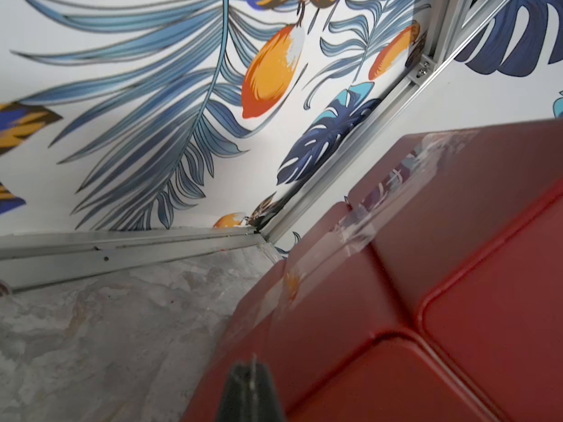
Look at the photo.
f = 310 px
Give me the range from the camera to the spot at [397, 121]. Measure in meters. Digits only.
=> 0.555
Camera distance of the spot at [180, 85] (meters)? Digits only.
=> 0.210
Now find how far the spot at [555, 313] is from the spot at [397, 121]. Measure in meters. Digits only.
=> 0.516
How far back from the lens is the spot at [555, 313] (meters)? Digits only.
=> 0.085
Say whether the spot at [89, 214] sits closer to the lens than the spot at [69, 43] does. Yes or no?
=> No
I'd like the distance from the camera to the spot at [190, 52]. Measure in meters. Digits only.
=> 0.198
